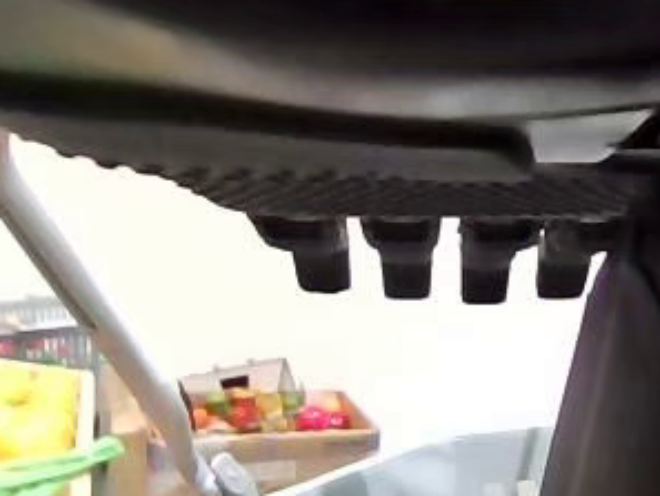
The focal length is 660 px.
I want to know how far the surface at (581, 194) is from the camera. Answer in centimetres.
The surface at (581, 194) sits about 7.2 cm away.
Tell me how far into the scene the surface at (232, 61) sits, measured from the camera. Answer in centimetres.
Depth: 5.6 cm.
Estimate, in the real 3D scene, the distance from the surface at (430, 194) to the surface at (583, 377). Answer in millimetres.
approx 27 mm
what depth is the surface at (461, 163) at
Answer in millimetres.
About 65 mm from the camera.
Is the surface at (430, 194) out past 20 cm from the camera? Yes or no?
no
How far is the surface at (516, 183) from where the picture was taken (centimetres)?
The surface at (516, 183) sits about 6.9 cm away.
